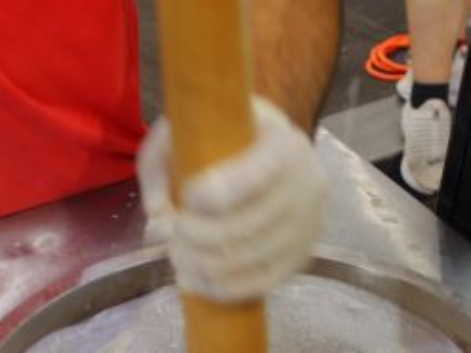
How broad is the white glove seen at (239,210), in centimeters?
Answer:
Looks like 9.8 centimeters.
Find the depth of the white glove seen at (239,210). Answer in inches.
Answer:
Close to 34.3 inches.
